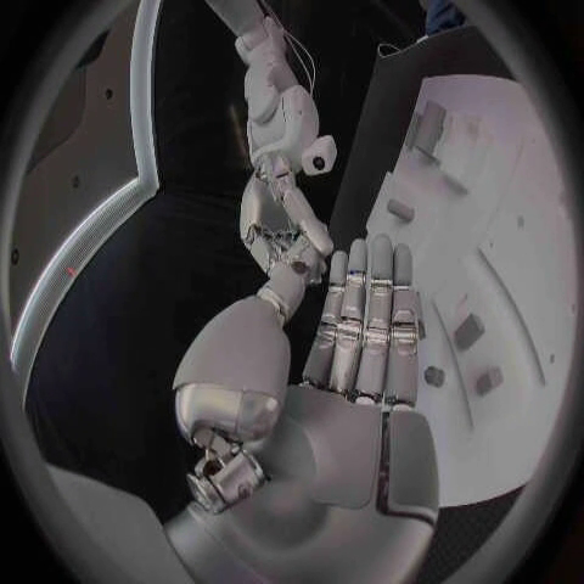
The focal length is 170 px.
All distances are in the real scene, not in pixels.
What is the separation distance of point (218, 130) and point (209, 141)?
0.118 metres

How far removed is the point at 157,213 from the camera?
1.109 m

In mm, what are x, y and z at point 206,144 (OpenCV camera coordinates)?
(-752, -1016, 1074)

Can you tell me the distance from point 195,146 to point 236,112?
0.467 meters

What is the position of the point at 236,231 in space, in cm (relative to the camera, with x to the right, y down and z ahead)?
(-45.3, -38.2, 122.4)

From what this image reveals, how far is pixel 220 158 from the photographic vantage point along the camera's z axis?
117.8cm

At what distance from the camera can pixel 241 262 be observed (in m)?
1.065

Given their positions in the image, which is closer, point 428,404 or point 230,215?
point 428,404

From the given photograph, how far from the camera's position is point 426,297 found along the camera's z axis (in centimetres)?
15.4

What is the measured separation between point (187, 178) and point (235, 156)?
564 mm

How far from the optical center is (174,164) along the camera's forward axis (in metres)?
1.163

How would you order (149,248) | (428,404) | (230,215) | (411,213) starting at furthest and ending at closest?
(230,215)
(149,248)
(411,213)
(428,404)

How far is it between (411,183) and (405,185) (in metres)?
0.013

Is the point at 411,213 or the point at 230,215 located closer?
the point at 411,213

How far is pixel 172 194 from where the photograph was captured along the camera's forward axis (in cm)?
130.4

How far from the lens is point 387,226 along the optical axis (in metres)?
0.237

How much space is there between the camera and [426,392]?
12.5cm

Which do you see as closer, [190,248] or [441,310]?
[441,310]

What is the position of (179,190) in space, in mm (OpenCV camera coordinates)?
(-1203, -855, 1356)

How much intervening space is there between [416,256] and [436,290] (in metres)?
0.053

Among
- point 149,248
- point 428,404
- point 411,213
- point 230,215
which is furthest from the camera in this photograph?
point 230,215

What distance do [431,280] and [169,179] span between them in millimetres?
2039

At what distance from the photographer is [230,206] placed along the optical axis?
1401 mm
